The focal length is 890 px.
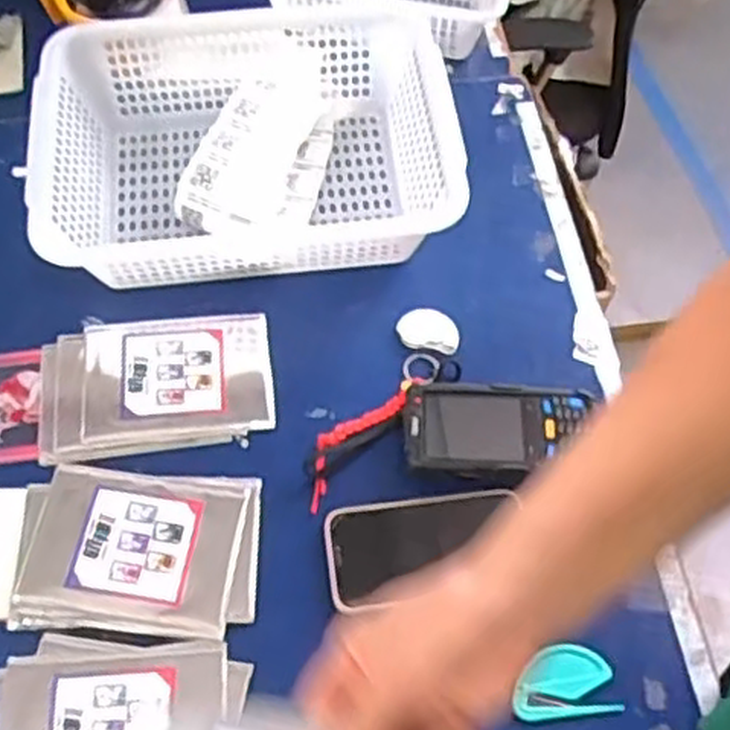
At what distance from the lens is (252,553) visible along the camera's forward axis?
0.68 metres

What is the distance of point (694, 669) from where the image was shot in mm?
652

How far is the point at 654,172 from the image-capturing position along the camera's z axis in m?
1.93

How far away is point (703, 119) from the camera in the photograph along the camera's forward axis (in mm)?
2033

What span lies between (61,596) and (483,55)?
692 mm

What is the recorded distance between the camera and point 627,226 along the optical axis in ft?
6.14

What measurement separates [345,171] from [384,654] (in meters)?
0.55

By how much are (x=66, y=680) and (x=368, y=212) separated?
473 mm

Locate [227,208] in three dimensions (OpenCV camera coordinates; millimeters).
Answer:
(-124, -142, 797)

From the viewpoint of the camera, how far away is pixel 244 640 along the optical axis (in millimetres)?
653

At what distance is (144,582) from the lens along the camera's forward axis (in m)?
0.66

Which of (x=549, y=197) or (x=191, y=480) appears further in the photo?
(x=549, y=197)

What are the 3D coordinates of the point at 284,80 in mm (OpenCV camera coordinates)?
(-78, -275, 848)

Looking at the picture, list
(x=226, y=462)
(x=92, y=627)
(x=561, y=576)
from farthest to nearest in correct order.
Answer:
1. (x=226, y=462)
2. (x=92, y=627)
3. (x=561, y=576)

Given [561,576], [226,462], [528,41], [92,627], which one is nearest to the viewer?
[561,576]

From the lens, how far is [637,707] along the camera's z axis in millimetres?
638

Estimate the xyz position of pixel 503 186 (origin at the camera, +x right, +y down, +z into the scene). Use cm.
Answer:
(13.5, -17.4, 86.3)

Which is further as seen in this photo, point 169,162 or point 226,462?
point 169,162

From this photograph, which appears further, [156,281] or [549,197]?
[549,197]

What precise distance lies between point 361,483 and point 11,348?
0.33 m

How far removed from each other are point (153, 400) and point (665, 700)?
446 millimetres

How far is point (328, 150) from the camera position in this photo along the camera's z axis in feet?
2.84

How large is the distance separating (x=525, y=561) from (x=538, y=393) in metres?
0.33
